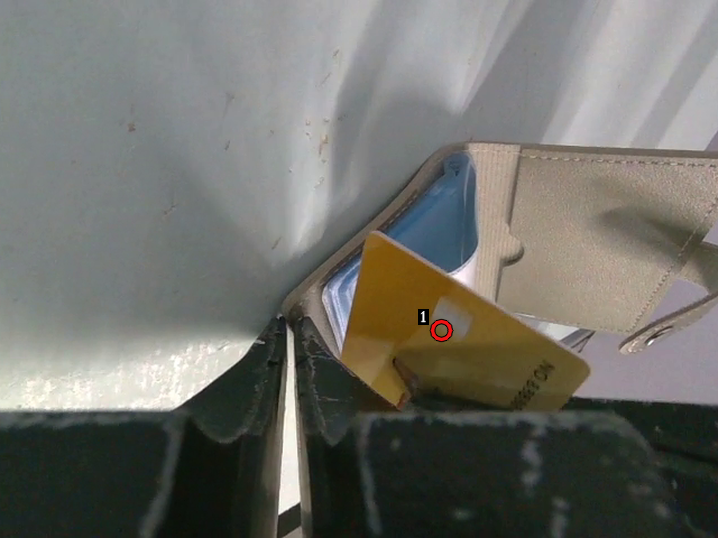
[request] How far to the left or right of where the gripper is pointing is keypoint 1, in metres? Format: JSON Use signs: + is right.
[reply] {"right_m": 0.039}
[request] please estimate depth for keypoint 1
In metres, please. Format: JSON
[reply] {"answer_m": 0.119}
